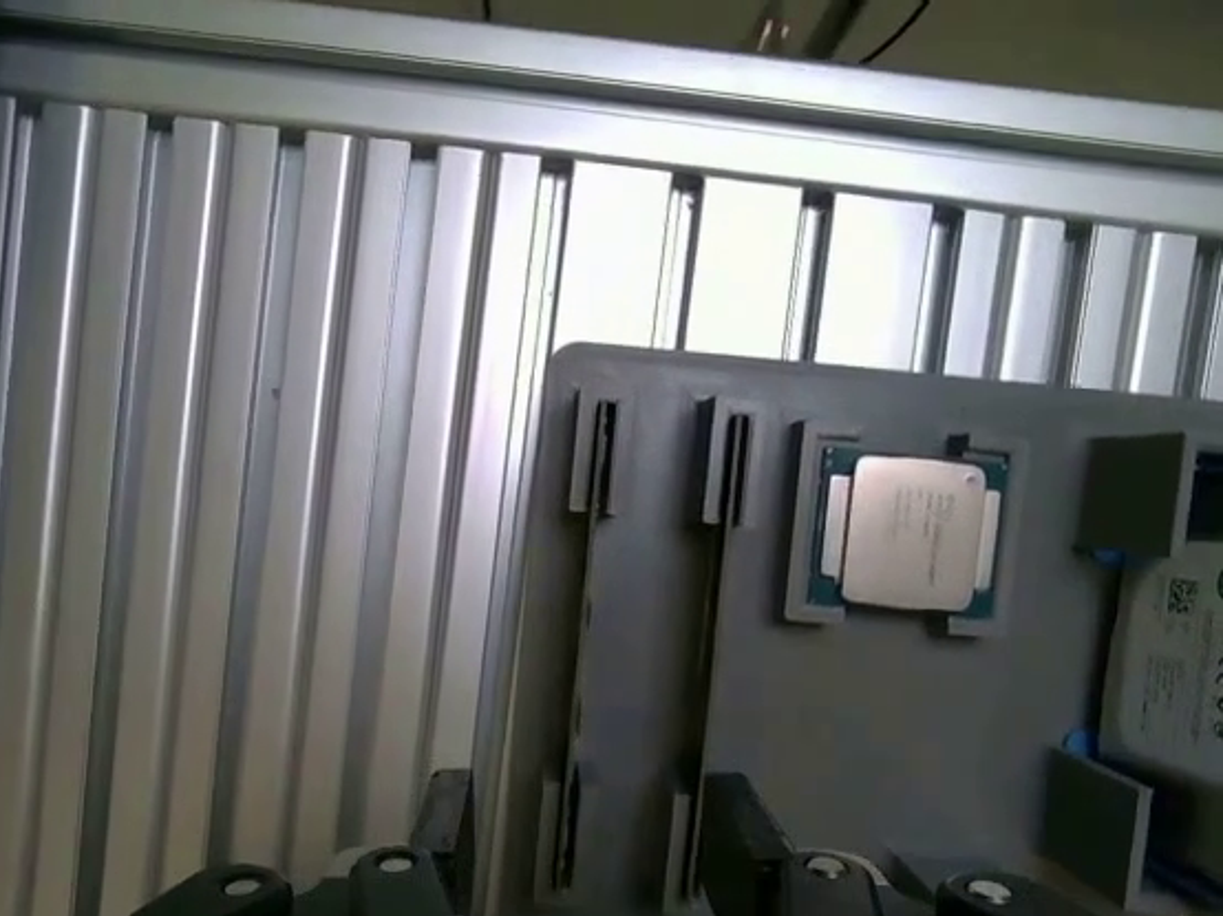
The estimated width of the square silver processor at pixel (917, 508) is 38 mm.
